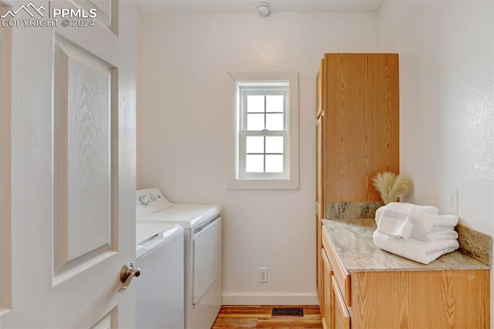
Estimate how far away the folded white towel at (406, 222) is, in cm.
124.0
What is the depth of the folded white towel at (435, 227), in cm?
121.5
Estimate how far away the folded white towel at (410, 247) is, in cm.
121.9
